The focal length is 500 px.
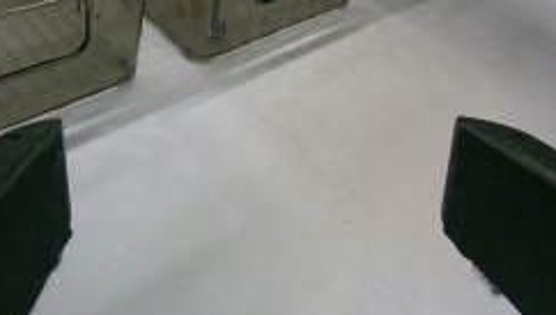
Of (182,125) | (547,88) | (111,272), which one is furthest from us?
(547,88)

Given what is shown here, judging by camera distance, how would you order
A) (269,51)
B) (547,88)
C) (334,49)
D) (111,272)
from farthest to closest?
(547,88) > (334,49) > (269,51) > (111,272)

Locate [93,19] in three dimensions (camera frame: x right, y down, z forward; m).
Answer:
(-0.078, -0.058, 0.198)

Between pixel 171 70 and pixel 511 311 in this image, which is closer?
pixel 511 311

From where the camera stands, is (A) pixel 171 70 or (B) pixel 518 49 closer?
(A) pixel 171 70

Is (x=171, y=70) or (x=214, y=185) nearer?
(x=214, y=185)

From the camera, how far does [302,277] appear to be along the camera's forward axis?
209 millimetres

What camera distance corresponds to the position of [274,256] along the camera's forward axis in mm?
211

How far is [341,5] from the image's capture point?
35.2 cm

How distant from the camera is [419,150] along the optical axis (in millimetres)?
282

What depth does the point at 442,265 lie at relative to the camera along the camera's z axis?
0.235 m

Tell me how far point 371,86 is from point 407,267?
0.121 m

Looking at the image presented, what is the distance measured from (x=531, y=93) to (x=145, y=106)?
26.3cm

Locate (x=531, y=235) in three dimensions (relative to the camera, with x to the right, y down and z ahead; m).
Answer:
(0.039, 0.012, 0.085)

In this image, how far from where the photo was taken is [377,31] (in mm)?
353

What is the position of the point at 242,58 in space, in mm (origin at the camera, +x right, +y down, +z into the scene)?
(-21, -58, 289)

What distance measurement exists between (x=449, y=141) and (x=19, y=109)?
0.744 feet

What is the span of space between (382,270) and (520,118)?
169 millimetres

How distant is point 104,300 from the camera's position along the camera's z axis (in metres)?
0.177

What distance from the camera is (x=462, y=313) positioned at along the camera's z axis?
0.222 metres

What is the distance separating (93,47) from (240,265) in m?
0.113

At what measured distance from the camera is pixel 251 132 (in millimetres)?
253

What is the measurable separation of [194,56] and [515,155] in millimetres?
212
